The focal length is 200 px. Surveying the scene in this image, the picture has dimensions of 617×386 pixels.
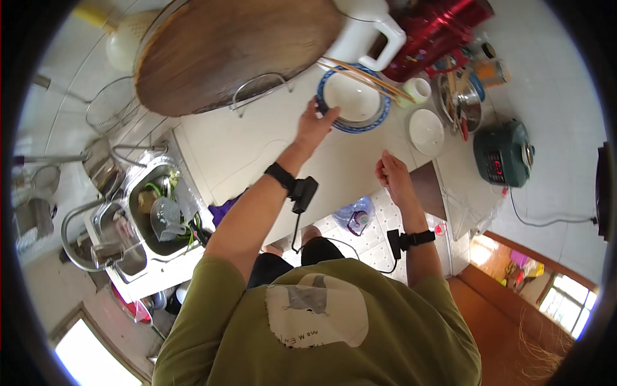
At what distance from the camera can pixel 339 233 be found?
141.7cm

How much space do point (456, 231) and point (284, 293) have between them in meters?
0.709

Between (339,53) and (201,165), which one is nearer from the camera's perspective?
(339,53)

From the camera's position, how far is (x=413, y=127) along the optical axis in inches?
19.33

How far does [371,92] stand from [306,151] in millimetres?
248

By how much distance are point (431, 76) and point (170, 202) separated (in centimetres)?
94.6

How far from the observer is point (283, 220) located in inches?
21.02

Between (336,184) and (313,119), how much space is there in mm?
220

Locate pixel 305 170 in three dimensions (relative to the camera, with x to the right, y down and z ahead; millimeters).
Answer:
(-19, -62, 529)

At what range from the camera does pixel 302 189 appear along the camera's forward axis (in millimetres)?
358

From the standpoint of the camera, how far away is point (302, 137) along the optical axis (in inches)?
14.51

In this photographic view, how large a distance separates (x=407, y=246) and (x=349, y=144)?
0.315 meters

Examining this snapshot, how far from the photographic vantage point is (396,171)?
42.1 cm

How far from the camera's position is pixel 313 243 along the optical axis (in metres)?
0.755

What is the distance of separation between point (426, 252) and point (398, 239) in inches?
2.96

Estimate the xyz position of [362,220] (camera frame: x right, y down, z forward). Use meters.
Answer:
(0.247, 0.135, 0.955)

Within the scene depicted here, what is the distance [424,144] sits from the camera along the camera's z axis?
1.696 feet

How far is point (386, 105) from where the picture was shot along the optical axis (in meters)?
0.450

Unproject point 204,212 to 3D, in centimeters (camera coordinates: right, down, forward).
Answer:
(-33.5, 6.0, 54.9)
